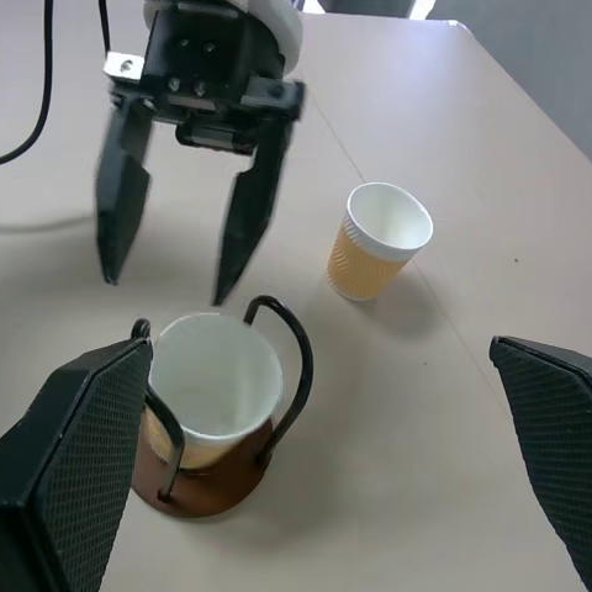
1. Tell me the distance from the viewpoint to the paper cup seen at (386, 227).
Depth: 16.7 inches.
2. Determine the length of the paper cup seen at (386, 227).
About 3.9 inches.
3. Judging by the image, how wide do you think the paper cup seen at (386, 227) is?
I'd put it at 2.5 inches.
